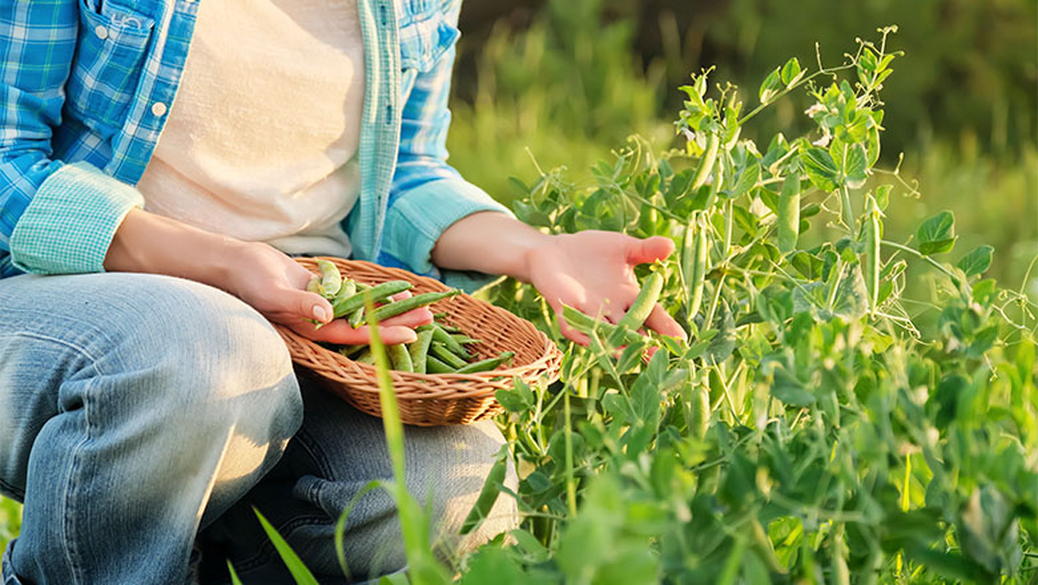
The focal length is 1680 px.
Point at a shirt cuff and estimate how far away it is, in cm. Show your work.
Position in the image: (72, 221)
Endpoints: (17, 267), (120, 181)
Apparent size = √((120 - 17)² + (267 - 181)²) = 134 px
True size ≈ 11.2 cm
Distance from the camera = focal length · true size / apparent size = 1680 · 11.2 / 134 = 140.4 cm
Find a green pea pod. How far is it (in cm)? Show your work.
Position in the image: (873, 251)
Endpoints: (870, 194), (873, 315)
Apparent size = √((873 - 870)² + (315 - 194)²) = 121 px
True size ≈ 9.2 cm
Distance from the camera = focal length · true size / apparent size = 1680 · 9.2 / 121 = 127.7 cm
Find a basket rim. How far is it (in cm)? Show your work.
Position in the image: (465, 379)
Endpoints: (276, 326), (558, 368)
Apparent size = √((558 - 276)² + (368 - 326)²) = 285 px
True size ≈ 23.8 cm
Distance from the camera = focal length · true size / apparent size = 1680 · 23.8 / 285 = 140.3 cm
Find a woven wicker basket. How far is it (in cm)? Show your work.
Position in the image: (438, 386)
Endpoints: (286, 343), (558, 367)
Apparent size = √((558 - 286)² + (367 - 343)²) = 273 px
True size ≈ 22.7 cm
Distance from the camera = focal length · true size / apparent size = 1680 · 22.7 / 273 = 139.7 cm
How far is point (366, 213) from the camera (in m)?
1.649
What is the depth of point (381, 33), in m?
1.609
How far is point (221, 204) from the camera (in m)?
1.543
